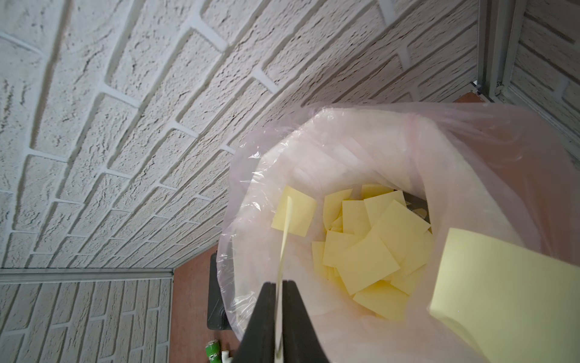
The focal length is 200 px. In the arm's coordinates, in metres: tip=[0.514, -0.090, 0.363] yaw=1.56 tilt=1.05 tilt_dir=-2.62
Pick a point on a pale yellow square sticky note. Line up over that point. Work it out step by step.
Pale yellow square sticky note: pixel (365, 262)
Going straight down, the gripper lands at: (404, 278)
Error right in the picture ≈ -0.039 m
Error up in the picture ≈ 0.018 m
Picture right, in the arm's axes = (cos(yaw), sin(yaw)) = (cos(1.56), sin(1.56)) = (0.011, 1.000)
Picture up, in the arm's axes = (-sin(yaw), cos(yaw)) = (-1.000, 0.011)
Move = error right × picture right + error up × picture up = -0.039 × (0.011, 1.000) + 0.018 × (-1.000, 0.011) = (-0.018, -0.039) m
Goal = tip + move = (0.514, -0.090) + (-0.018, -0.039) = (0.496, -0.129) m
Distance to move = √((-0.018)² + (-0.039)²) = 0.043 m
Lined up before the move (within 0.02 m)? 0.043 ≥ 0.02, so no
